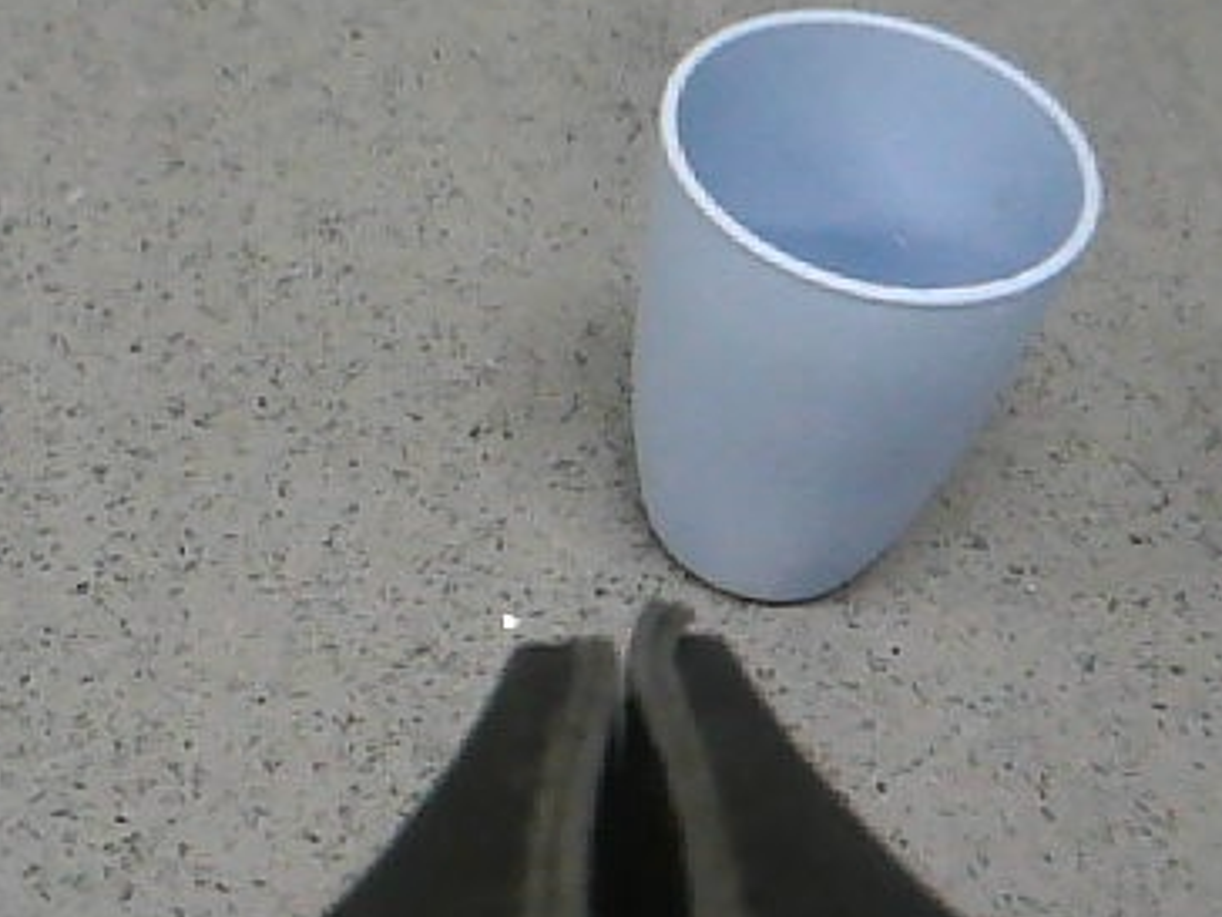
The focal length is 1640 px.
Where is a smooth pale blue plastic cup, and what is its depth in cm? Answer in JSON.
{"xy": [857, 303], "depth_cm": 25.9}
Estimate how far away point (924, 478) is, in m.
0.310
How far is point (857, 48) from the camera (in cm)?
31.3
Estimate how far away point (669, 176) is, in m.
0.276
